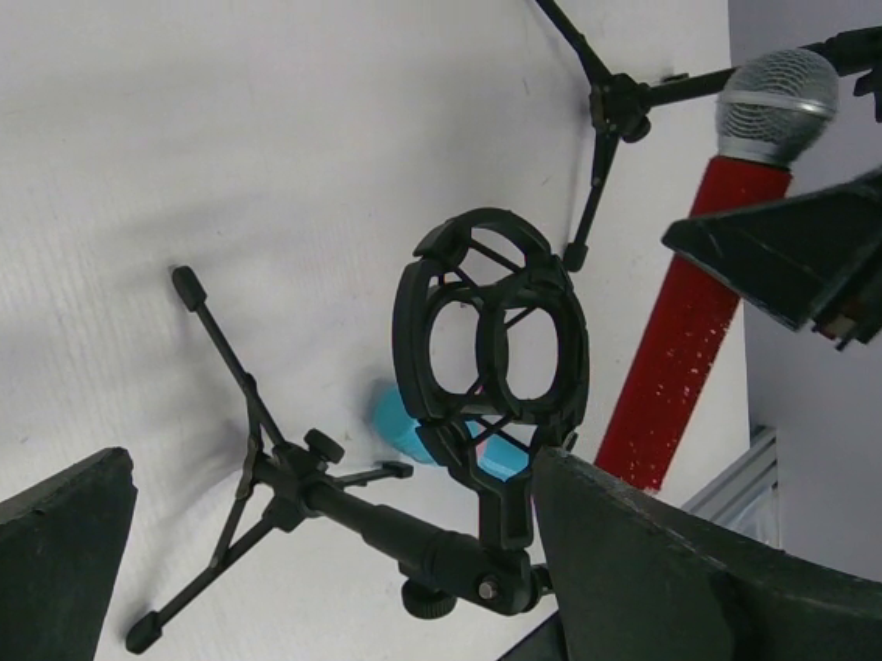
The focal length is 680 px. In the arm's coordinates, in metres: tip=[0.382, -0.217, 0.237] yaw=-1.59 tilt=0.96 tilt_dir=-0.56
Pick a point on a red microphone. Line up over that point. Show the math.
Red microphone: pixel (777, 112)
Spot straight below the gripper: (76, 380)
Gap right in the picture ≈ 0.262 m
Gap up in the picture ≈ 0.126 m
Picture right, in the arm's axes = (cos(yaw), sin(yaw)) = (cos(-1.59), sin(-1.59)) = (-0.019, -1.000)
Picture up, in the arm's axes = (-sin(yaw), cos(yaw)) = (1.000, -0.019)
Move = gap right · picture right + gap up · picture up = 0.262 · (-0.019, -1.000) + 0.126 · (1.000, -0.019) = (0.121, -0.264) m
Target = tip + move = (0.382, -0.217) + (0.121, -0.264) = (0.503, -0.481) m
Length of the move = √(0.121² + (-0.264)²) = 0.290 m
Lined up before moving (within 0.02 m)? 0.290 ≥ 0.02, so no
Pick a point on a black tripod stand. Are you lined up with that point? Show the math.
Black tripod stand: pixel (456, 568)
Spot straight below the gripper: (76, 380)
Gap right in the picture ≈ 0.083 m
Gap up in the picture ≈ -0.056 m
Picture right, in the arm's axes = (cos(yaw), sin(yaw)) = (cos(-1.59), sin(-1.59)) = (-0.019, -1.000)
Picture up, in the arm's axes = (-sin(yaw), cos(yaw)) = (1.000, -0.019)
Move = gap right · picture right + gap up · picture up = 0.083 · (-0.019, -1.000) + (-0.056) · (1.000, -0.019) = (-0.058, -0.082) m
Target = tip + move = (0.382, -0.217) + (-0.058, -0.082) = (0.324, -0.299) m
Length of the move = √((-0.058)² + (-0.082)²) = 0.100 m
Lined up (within 0.02 m)? 0.100 ≥ 0.02, so no
